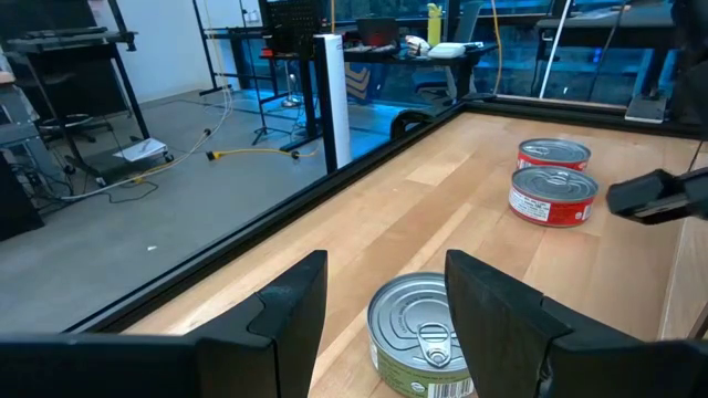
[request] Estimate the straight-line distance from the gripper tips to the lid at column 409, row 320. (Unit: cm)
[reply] 14.2 cm.
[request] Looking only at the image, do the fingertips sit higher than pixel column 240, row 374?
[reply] Yes.
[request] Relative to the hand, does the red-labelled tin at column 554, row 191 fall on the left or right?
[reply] Right.
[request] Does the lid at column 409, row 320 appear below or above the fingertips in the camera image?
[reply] Below.
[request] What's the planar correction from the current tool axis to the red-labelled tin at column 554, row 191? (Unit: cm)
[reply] Right 19.5 cm, down 6.0 cm.
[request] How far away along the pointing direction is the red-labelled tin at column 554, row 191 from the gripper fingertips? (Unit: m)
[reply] 0.258 m.
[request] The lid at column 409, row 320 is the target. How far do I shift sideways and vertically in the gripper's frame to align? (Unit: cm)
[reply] Right 2.4 cm, down 9.8 cm.
